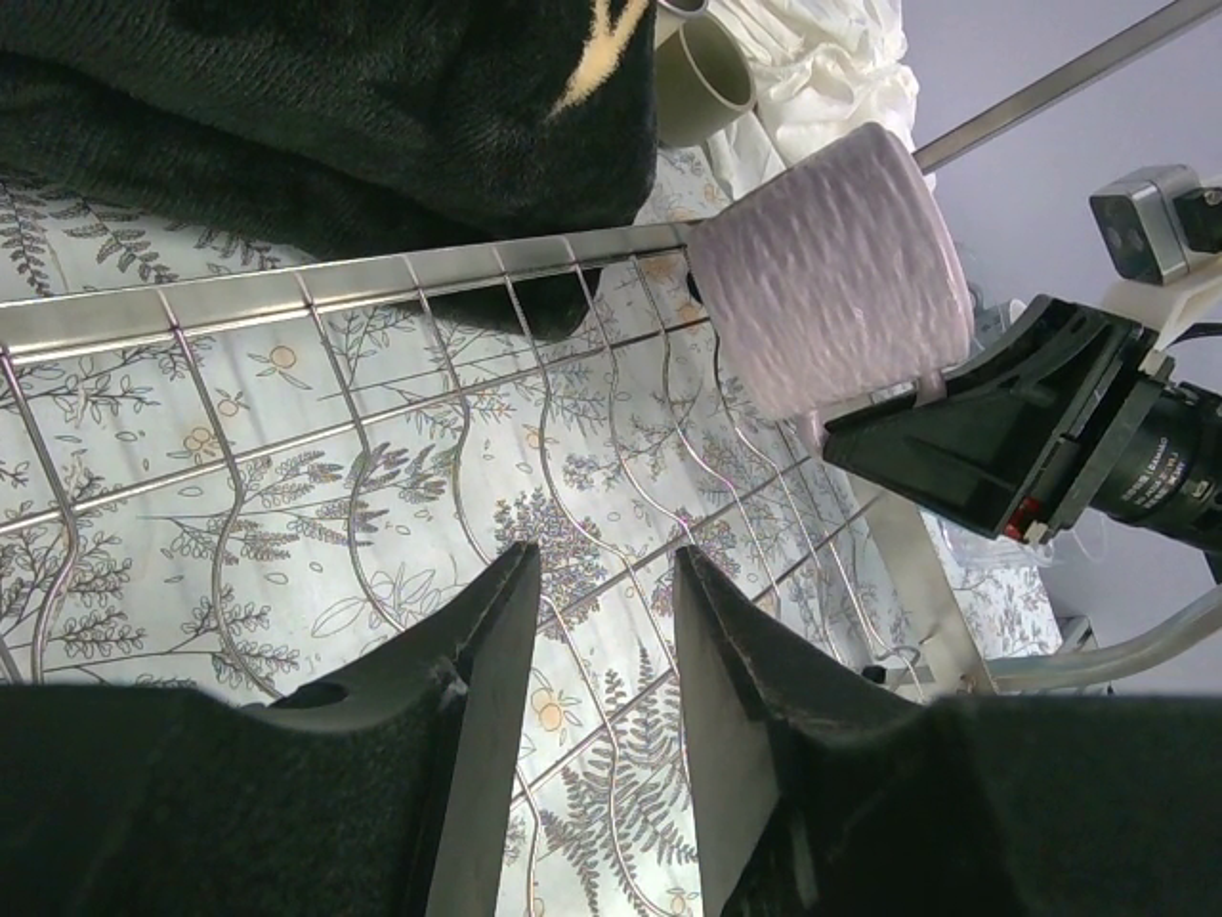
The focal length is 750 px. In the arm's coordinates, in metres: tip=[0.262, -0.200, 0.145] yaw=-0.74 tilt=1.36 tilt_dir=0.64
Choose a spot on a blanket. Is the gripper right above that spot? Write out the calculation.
Blanket: at (337, 128)
Where the gripper would land: (327, 650)
Error right in the picture: about -0.050 m
Error up in the picture: about 0.128 m
Picture right, in the arm's axes = (cos(yaw), sin(yaw)) = (cos(-0.74), sin(-0.74)) = (0.738, -0.674)
Picture up, in the arm's axes = (-sin(yaw), cos(yaw)) = (0.674, 0.738)
Move = error right * picture right + error up * picture up = -0.050 * (0.738, -0.674) + 0.128 * (0.674, 0.738) = (0.049, 0.128) m
Target = tip + move = (0.262, -0.200) + (0.049, 0.128) = (0.311, -0.072) m
Distance to move = sqrt(0.049^2 + 0.128^2) = 0.137 m
Lined up (within 0.02 m)? 0.137 >= 0.02, so no
